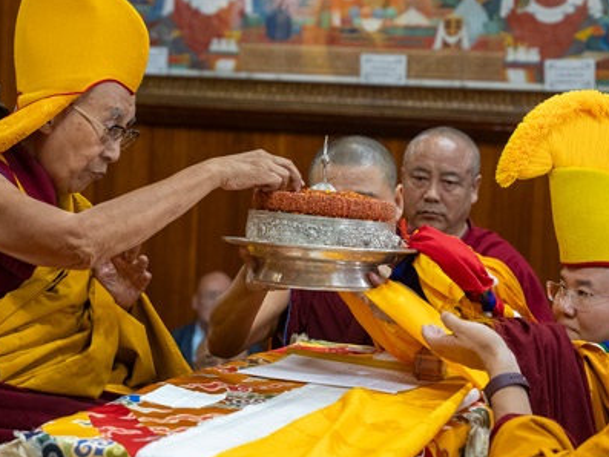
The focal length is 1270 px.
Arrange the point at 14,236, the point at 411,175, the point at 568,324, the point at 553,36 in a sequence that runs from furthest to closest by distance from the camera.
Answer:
the point at 553,36 > the point at 411,175 > the point at 568,324 > the point at 14,236

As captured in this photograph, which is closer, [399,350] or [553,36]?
[399,350]

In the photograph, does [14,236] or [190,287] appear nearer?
[14,236]

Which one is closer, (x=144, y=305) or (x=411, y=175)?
(x=144, y=305)

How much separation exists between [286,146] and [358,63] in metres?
0.55

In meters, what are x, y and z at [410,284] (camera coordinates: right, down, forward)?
(0.22, 0.12, 2.63)

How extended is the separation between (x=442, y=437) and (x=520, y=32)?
4.08 meters

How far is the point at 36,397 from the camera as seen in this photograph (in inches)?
96.0

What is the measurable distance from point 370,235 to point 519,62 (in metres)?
3.75

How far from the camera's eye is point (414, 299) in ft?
8.11

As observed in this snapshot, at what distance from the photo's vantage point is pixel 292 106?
633cm

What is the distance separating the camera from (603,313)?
281cm

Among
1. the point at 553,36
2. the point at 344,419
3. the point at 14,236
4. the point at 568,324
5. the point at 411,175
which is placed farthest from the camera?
the point at 553,36

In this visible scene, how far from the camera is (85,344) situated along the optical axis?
2.64 m

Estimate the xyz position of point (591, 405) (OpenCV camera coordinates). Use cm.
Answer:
(57, 35, 251)

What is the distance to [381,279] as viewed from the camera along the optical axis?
246cm

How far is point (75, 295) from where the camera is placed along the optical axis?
263cm

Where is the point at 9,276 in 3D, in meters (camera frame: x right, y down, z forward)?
(-0.60, 0.10, 2.56)

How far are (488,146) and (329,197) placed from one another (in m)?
3.69

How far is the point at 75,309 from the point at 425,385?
2.47ft

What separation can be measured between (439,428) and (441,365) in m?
0.44

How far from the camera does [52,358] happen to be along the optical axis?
2.56m

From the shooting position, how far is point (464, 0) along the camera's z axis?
6.04 meters
